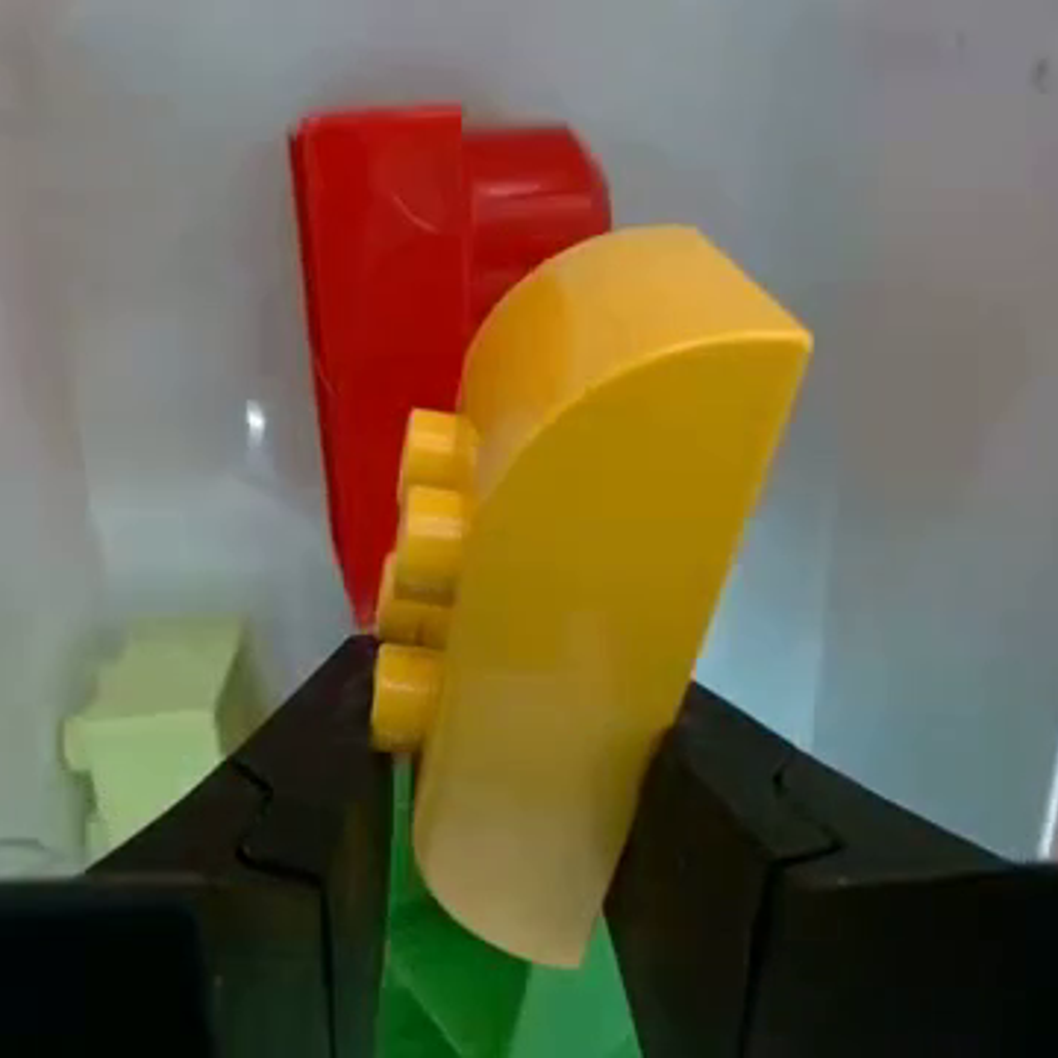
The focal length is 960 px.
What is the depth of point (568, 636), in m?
0.075
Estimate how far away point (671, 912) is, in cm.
8.0
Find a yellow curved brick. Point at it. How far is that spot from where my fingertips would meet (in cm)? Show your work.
Where the fingertips would meet: pixel (503, 688), depth ≈ 10.9 cm
Yellow curved brick: pixel (639, 354), depth ≈ 6.5 cm
Ahead = object depth − fingertip depth = 6.5 − 10.9 = -4.4 cm
Right of the fingertips ≈ 0.5 cm
Down from the fingertips ≈ -3.0 cm
Total distance = √(ahead² + right² + down²) = √((-4.4)² + 0.5² + (-3.0)²) = 5.3 cm
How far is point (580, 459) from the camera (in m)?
0.067
